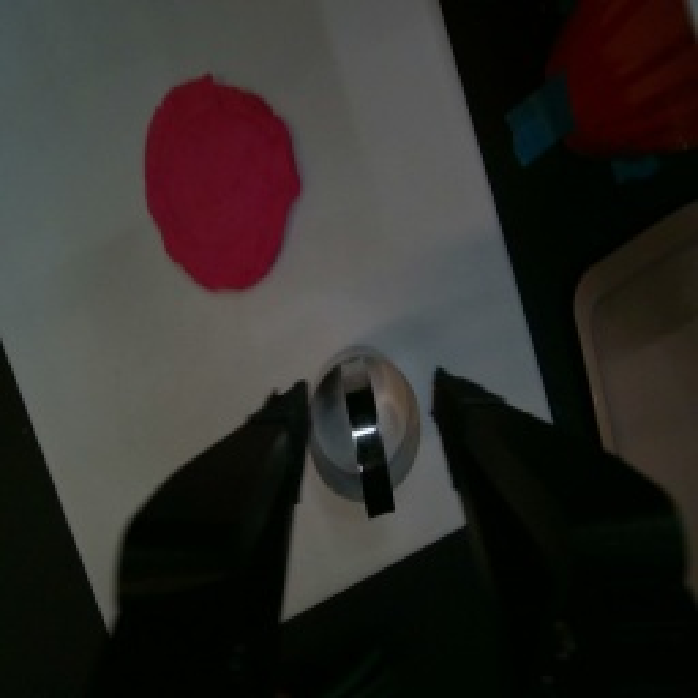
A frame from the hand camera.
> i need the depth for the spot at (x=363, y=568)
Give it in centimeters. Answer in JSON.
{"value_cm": 24.9}
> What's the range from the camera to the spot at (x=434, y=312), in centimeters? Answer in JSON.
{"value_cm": 23.9}
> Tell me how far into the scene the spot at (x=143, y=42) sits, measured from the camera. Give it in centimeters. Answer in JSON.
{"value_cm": 22.0}
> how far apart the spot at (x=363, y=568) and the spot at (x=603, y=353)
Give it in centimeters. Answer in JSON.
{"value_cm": 16.5}
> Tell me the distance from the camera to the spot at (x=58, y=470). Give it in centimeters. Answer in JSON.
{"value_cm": 23.4}
